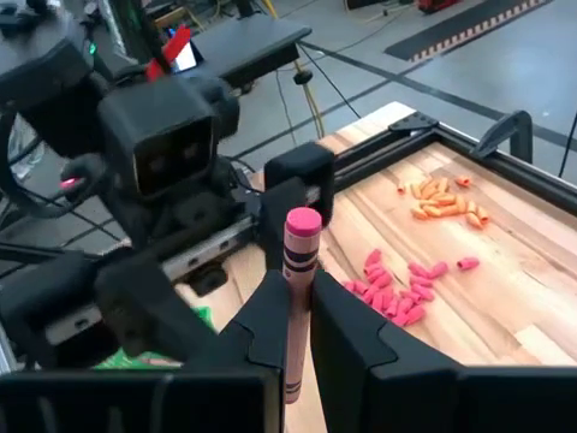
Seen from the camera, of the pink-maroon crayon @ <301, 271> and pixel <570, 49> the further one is pixel <570, 49>.
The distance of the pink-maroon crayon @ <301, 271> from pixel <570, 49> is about one hundred twenty inches.
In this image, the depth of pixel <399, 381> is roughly two inches.
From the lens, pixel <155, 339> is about seven inches away.
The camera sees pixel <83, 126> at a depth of eight inches.
